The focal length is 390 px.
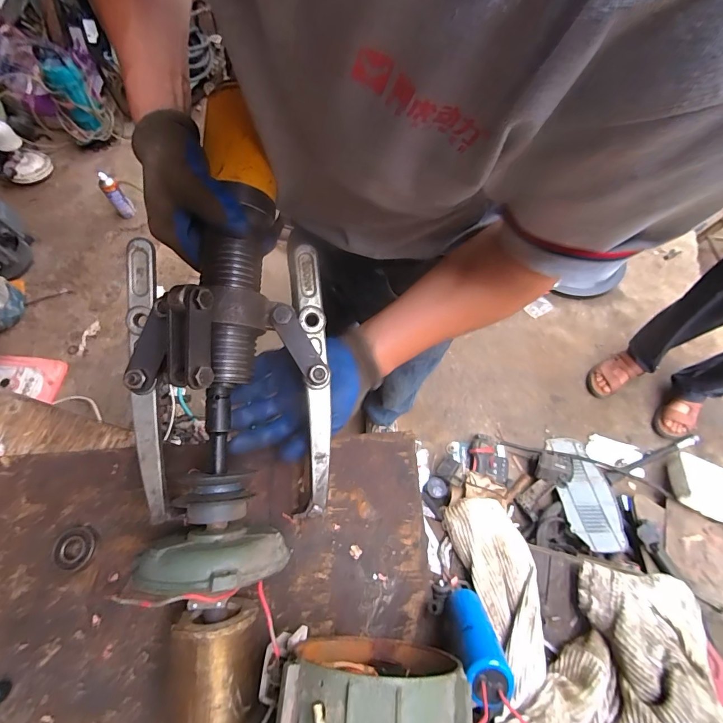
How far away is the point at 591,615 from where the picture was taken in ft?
1.153

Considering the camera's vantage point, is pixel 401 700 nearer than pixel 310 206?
Yes

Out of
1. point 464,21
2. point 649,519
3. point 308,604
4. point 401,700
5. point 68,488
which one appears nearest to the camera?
point 464,21

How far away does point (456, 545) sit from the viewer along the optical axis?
38.8cm

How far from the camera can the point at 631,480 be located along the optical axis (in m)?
1.216

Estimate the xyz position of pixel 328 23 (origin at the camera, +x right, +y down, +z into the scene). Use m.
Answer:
(-0.017, -0.174, 0.200)

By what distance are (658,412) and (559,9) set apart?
1531 mm

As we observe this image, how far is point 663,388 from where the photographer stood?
1.364 metres

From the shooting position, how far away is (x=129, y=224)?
1.532 meters

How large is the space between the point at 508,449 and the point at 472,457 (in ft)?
0.427

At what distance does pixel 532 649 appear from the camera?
1.083ft

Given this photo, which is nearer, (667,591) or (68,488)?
(667,591)

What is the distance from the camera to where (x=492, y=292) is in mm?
375

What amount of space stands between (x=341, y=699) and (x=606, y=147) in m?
0.326

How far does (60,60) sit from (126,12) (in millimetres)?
1633

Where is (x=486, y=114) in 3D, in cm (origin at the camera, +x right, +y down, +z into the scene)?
(6.7, -13.1, 20.7)

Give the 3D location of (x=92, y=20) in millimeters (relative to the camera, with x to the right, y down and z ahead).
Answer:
(-1156, -1463, 1667)

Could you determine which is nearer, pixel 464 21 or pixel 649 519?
pixel 464 21

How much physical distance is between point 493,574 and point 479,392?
1.041 metres

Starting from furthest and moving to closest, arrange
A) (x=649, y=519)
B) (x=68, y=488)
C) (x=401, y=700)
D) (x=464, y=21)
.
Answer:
(x=649, y=519), (x=68, y=488), (x=401, y=700), (x=464, y=21)

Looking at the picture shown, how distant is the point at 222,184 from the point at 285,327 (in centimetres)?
13.2

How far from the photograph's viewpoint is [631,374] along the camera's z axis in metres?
1.336

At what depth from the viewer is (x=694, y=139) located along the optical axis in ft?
0.524
